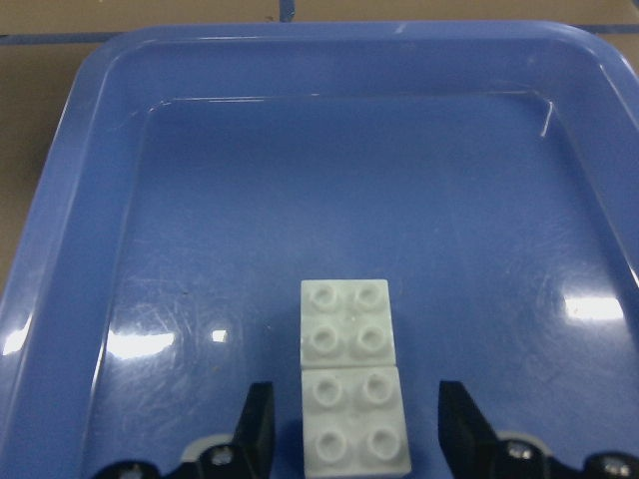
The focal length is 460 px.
the tray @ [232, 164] depth along approach from the gripper tips	75 mm
pre-approach fingertip alignment for the tray	55 mm left, then 86 mm up
